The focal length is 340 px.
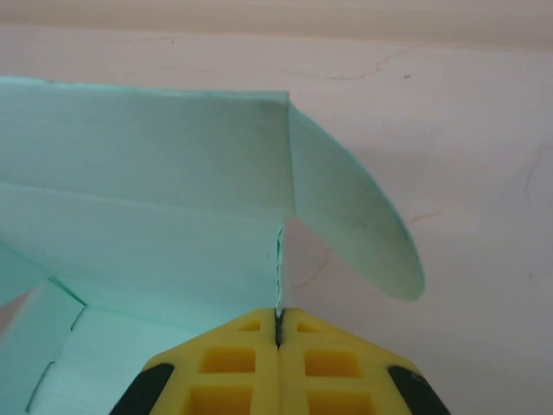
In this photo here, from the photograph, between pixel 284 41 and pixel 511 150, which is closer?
pixel 511 150

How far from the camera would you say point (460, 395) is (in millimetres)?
179

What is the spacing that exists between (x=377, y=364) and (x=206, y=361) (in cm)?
3.3

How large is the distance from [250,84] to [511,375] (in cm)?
31.0

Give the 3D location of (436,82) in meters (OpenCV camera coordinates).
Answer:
(0.156, -0.120, 0.324)

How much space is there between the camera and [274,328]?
0.258 ft

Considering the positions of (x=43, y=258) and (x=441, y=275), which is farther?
(x=441, y=275)

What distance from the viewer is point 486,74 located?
32.5cm

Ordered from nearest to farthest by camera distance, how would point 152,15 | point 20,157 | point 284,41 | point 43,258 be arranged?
point 20,157 → point 43,258 → point 284,41 → point 152,15

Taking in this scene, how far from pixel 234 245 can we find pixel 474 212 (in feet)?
0.649

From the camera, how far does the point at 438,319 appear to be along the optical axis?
202mm

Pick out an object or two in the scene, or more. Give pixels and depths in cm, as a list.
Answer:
- paper box (147, 164): 9.8 cm
- worktop (467, 130): 28.6 cm

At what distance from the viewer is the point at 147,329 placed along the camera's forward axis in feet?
0.699

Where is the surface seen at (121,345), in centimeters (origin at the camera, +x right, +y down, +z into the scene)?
(-9.5, 8.5, 20.8)

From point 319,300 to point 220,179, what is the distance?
0.469ft

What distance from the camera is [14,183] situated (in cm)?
12.3

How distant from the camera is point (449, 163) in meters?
0.268

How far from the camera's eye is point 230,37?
15.60 inches
